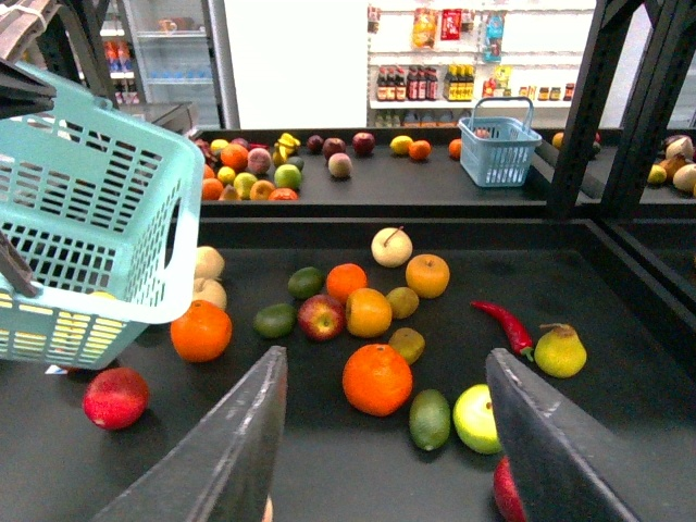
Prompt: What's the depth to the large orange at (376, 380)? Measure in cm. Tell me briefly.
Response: 58.4 cm.

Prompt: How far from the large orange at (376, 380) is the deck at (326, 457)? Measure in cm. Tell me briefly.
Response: About 11.9 cm apart.

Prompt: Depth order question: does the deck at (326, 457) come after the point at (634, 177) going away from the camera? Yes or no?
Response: No

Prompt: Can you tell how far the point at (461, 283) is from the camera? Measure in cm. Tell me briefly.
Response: 91.0 cm.

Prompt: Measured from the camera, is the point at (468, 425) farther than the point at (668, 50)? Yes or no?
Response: No

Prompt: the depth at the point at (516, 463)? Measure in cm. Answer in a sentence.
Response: It's roughly 8.5 cm from the lens.

